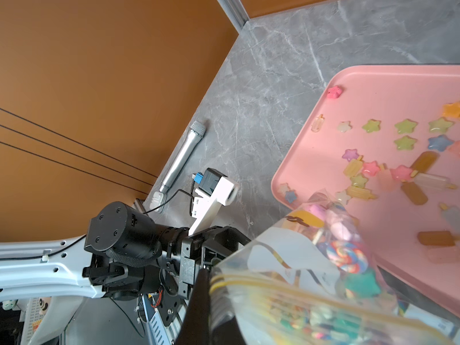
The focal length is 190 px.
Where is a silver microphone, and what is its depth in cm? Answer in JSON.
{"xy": [197, 130], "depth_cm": 56.4}
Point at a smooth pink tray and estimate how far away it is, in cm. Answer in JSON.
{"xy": [389, 94], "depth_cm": 30.8}
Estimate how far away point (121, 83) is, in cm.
57.0
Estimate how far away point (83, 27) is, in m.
0.48
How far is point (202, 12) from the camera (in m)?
0.62
